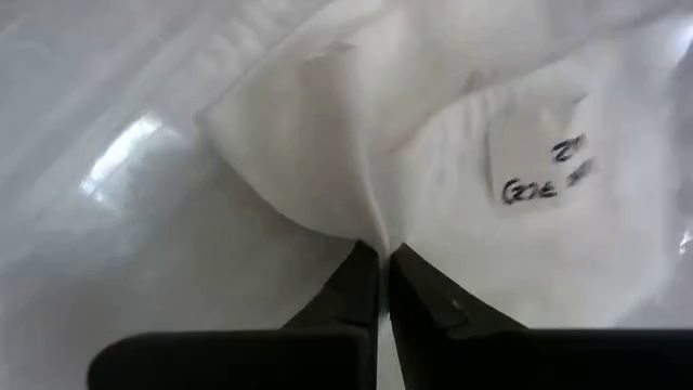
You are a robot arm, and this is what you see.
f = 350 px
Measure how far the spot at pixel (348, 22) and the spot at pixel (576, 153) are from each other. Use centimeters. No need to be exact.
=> 12
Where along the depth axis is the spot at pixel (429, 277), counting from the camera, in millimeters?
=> 79
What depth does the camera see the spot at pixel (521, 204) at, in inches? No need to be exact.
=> 6
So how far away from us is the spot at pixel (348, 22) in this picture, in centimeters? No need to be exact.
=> 12
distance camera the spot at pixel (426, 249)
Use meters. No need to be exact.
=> 0.14
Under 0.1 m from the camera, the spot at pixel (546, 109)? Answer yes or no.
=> No.
